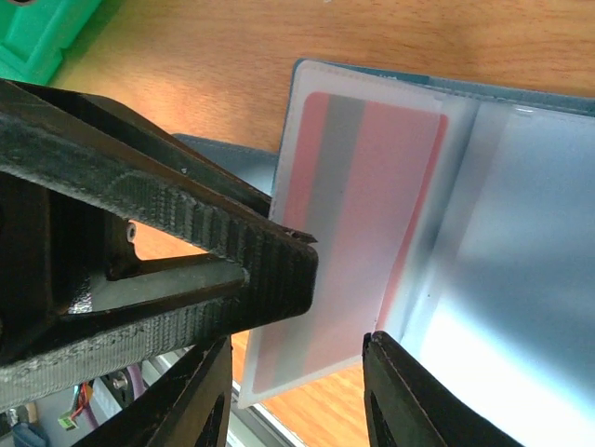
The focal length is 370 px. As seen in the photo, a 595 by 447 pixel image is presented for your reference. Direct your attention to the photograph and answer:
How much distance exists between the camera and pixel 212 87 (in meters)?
0.191

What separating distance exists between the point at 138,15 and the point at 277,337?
22.4 cm

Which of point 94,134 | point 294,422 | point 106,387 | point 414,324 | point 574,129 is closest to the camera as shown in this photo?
point 94,134

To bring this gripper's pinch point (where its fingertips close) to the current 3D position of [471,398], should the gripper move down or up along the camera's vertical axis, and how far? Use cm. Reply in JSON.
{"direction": "down", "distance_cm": 2.7}

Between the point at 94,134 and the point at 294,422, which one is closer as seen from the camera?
the point at 94,134

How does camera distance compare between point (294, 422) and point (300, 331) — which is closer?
point (300, 331)

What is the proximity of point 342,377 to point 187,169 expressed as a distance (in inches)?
4.55

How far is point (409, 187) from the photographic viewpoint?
0.114 metres

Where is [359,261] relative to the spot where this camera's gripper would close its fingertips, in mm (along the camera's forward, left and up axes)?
(17, -19, 21)

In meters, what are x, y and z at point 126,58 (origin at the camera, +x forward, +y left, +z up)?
(0.245, 0.113, 0.110)

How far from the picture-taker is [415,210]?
12.1 cm

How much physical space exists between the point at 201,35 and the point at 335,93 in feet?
0.464

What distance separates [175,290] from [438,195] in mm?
89

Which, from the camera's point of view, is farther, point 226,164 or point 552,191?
point 226,164

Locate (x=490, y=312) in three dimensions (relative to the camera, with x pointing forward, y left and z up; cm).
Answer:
(11.7, -6.3, -2.9)

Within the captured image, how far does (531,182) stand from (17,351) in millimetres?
132

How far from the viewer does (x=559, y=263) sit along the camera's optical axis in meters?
0.102

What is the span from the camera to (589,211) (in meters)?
0.096

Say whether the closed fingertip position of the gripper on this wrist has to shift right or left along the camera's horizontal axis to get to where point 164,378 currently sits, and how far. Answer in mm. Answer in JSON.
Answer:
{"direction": "left", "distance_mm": 25}

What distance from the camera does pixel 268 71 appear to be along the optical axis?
0.164 m

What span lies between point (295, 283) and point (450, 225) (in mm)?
68

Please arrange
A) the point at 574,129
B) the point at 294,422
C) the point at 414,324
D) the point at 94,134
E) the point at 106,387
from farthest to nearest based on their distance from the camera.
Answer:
the point at 106,387 > the point at 294,422 > the point at 414,324 > the point at 574,129 > the point at 94,134

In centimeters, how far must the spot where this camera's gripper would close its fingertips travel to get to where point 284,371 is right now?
1.9

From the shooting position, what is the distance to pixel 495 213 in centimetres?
11.1

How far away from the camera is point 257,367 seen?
4.00 inches

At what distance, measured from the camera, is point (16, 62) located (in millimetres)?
270

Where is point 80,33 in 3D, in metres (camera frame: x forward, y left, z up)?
(0.286, 0.170, 0.148)
